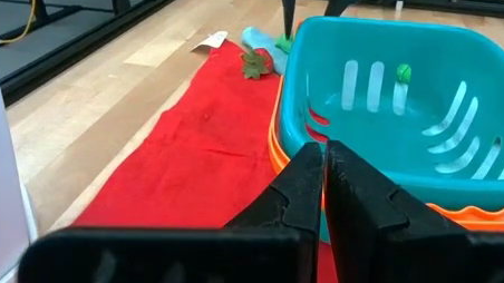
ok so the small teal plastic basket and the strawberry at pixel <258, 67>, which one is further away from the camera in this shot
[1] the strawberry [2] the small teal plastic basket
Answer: [1] the strawberry
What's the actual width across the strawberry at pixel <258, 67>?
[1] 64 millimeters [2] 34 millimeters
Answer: [2] 34 millimeters
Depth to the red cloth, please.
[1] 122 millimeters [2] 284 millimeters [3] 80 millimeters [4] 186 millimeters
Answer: [2] 284 millimeters
